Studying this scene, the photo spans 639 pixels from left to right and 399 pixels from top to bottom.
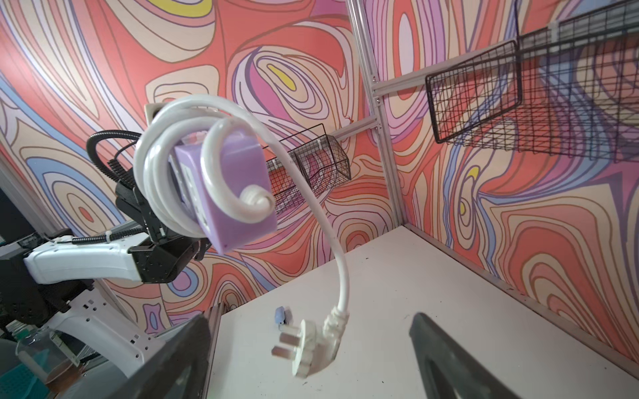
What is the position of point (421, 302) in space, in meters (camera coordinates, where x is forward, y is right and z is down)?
(0.535, 0.271, 0.231)

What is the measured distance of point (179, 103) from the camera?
0.15 metres

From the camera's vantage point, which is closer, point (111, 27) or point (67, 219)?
point (111, 27)

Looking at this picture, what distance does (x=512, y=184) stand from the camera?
446 millimetres

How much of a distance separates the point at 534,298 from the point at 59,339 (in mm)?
1332

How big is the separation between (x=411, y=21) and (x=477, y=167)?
0.35m

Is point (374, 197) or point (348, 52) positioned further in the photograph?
point (374, 197)

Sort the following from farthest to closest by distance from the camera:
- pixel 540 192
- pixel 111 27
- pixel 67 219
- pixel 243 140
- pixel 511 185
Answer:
pixel 67 219
pixel 111 27
pixel 511 185
pixel 540 192
pixel 243 140

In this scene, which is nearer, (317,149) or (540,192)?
(540,192)

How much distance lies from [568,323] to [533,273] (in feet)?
0.29

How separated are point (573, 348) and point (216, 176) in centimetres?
60.4

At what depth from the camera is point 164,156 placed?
0.13m

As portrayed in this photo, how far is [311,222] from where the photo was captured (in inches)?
31.81

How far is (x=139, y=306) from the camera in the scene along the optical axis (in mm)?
745

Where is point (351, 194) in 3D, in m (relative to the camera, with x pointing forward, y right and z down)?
(0.813, 0.156, -0.016)

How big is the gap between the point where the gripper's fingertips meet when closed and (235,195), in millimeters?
62

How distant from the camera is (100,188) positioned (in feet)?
2.08

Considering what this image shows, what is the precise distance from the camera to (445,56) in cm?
47.3

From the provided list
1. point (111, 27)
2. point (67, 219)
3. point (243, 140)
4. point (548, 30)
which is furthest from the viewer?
point (67, 219)

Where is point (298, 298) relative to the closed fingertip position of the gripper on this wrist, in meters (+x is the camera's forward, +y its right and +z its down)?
(0.596, -0.033, 0.237)

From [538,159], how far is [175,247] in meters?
0.62

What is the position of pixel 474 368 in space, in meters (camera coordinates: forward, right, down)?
(0.065, 0.048, 0.046)

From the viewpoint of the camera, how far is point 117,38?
559 mm

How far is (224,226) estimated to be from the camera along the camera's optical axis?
4.16 inches

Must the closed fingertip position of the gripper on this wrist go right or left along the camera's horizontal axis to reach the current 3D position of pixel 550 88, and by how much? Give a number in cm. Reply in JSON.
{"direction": "right", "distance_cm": 36.7}

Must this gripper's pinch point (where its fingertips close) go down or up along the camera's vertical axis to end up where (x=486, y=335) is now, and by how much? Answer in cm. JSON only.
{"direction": "down", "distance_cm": 19.5}

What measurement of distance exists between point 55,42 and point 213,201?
0.80m
